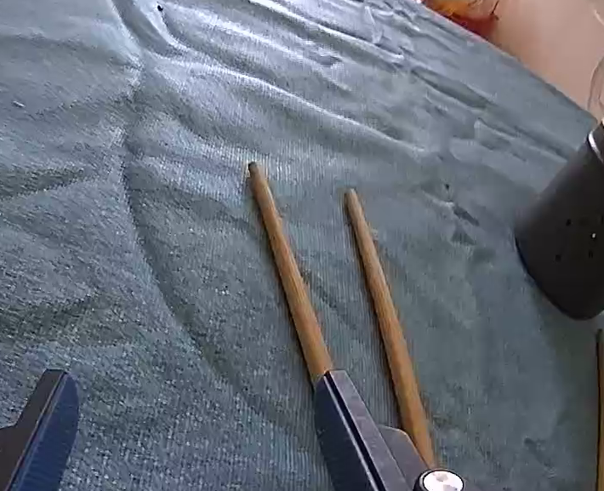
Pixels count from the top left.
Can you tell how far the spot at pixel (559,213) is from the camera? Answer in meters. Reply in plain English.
The estimated depth of the spot at pixel (559,213) from the camera is 0.25 meters.
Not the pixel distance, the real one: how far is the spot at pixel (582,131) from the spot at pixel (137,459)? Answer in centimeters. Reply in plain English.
The spot at pixel (137,459) lies at a distance from the spot at pixel (582,131) of about 57 centimeters.
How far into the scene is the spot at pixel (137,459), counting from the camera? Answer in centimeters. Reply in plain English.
Along the camera's viewing axis, the spot at pixel (137,459) is 12 centimeters out.
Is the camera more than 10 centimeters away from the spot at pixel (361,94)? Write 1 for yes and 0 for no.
1
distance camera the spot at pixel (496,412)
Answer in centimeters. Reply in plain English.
The spot at pixel (496,412) appears at a camera distance of 19 centimeters.
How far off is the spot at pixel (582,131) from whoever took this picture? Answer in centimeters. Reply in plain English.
The spot at pixel (582,131) is at a depth of 52 centimeters.
